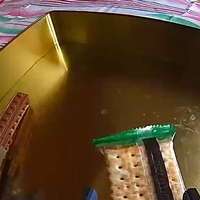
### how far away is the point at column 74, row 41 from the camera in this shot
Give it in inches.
11.4 inches

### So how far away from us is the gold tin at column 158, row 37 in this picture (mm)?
222 millimeters

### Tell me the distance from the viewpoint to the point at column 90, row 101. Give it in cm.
22.3 centimeters

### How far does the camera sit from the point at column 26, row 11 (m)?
0.444 meters

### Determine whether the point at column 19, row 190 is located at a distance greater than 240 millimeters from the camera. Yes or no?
No

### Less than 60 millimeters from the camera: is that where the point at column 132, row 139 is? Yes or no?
No

